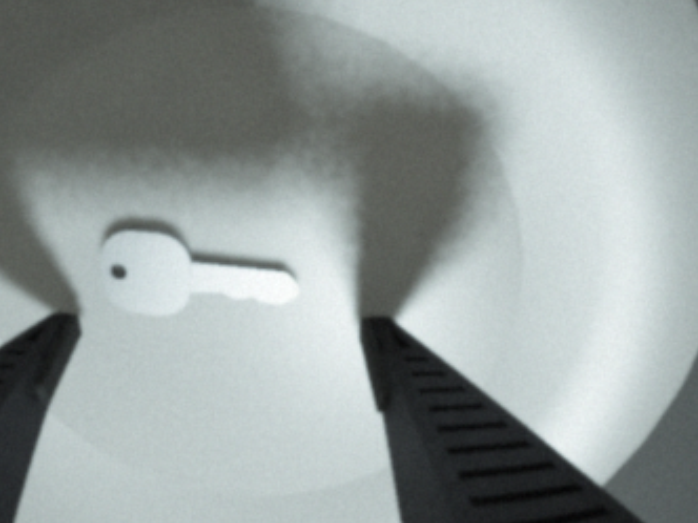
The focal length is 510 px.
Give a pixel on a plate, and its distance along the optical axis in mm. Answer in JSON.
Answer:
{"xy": [280, 127], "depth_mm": 98}

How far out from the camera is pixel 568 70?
0.297 ft

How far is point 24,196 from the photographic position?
9.7 cm

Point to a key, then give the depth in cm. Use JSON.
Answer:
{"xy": [179, 274], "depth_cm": 10.6}

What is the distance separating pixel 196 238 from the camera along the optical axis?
4.18 inches

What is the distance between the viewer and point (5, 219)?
0.323 feet

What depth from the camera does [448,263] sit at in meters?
0.12

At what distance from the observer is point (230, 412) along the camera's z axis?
0.13 m

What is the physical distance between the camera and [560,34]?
8.6 cm

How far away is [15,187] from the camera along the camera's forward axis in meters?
0.10
